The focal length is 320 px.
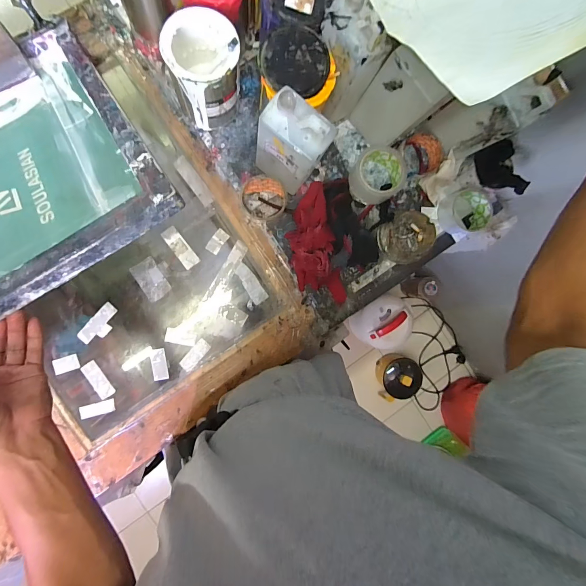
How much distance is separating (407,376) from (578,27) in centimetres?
120.1

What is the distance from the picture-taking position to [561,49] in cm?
32.5

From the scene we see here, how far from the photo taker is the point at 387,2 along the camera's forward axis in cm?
43.6

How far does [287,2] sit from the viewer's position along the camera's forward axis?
43.0 centimetres

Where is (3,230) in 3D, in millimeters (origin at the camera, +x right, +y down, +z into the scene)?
(-372, -81, 388)

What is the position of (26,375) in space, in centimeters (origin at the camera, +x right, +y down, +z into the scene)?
(-30.4, 9.1, 36.0)

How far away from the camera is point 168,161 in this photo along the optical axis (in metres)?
0.56

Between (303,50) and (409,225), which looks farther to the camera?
(409,225)

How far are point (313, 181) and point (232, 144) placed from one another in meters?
0.17

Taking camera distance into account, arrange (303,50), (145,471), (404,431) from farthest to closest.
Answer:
(404,431)
(145,471)
(303,50)

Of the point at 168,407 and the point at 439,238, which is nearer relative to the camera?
the point at 168,407

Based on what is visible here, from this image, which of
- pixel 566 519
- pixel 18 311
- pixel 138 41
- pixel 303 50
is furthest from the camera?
pixel 138 41

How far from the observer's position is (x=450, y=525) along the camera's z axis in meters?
0.22

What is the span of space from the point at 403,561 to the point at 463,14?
0.58m

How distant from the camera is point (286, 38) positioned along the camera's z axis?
1.416ft

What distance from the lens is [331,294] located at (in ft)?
2.06

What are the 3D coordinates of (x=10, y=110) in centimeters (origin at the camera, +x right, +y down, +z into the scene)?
(-45.0, -29.3, 46.6)

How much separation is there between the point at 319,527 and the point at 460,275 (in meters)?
1.46

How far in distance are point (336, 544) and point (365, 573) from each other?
24 mm

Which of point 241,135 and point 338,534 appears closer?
point 338,534

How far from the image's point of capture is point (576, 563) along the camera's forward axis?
18.9cm

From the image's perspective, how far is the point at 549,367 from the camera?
0.30m

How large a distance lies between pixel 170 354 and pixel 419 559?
0.49 metres
